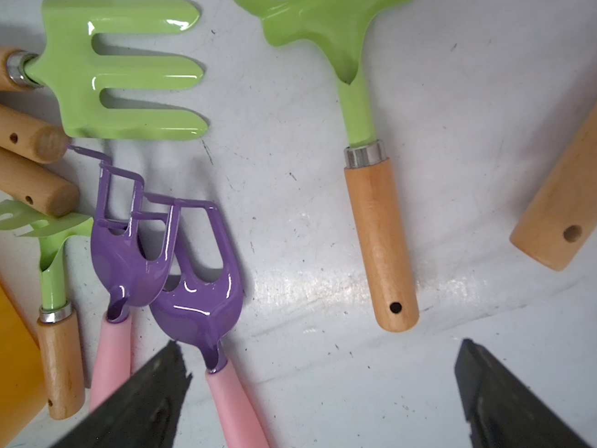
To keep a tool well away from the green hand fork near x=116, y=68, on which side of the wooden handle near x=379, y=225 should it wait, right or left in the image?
Right.
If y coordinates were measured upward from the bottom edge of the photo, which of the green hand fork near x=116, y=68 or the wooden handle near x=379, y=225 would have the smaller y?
The wooden handle.
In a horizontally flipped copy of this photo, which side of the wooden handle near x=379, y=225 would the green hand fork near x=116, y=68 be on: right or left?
Right.
